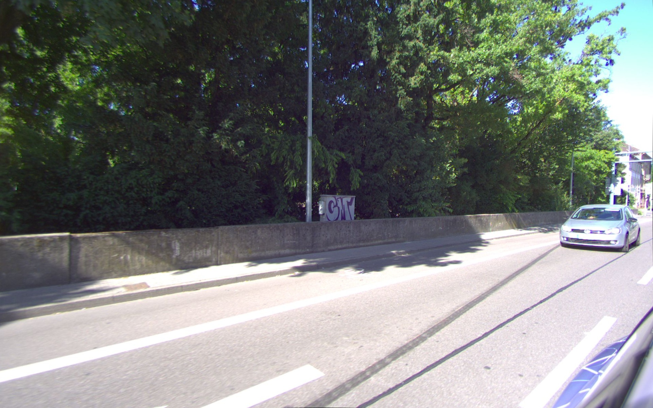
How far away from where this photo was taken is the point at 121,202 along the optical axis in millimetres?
7258

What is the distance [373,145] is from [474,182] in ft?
27.6

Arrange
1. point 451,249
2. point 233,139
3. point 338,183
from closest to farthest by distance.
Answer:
1. point 233,139
2. point 451,249
3. point 338,183

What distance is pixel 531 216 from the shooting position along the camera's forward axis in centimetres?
1913

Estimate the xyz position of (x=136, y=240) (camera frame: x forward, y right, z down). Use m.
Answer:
(6.14, -3.38, 0.71)

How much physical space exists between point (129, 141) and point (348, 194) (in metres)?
6.36

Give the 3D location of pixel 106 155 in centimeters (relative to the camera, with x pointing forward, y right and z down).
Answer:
(798, -510, -101)

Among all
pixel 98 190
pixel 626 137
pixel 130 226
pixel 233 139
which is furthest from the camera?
pixel 626 137

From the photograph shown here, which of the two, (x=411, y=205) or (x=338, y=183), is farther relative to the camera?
(x=411, y=205)

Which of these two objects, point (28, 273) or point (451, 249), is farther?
point (451, 249)

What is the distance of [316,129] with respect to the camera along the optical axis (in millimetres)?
10820

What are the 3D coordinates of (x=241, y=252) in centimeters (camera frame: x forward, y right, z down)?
(750, -178, 113)

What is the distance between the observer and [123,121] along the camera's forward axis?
708cm

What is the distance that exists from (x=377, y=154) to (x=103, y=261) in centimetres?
817

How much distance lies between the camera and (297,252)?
8.49 m

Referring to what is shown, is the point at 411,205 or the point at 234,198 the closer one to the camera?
the point at 234,198

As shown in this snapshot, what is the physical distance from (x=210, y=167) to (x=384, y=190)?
6.30 meters

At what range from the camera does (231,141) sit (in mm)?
8255

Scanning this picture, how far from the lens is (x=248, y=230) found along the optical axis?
7583 mm

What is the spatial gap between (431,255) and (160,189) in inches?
282

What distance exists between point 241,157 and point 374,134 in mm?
4878

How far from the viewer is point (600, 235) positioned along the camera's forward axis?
1071 cm

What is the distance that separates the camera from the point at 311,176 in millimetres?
9560
